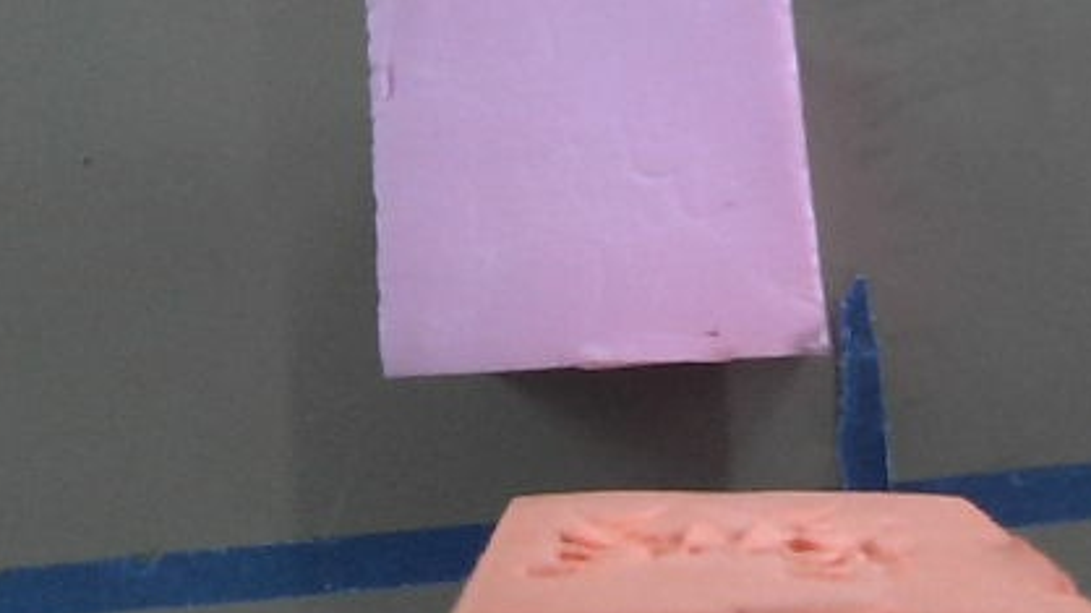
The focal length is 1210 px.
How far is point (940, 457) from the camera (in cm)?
21.3
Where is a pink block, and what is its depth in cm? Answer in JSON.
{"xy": [591, 147], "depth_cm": 16.7}
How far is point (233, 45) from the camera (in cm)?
23.5
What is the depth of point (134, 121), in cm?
23.4
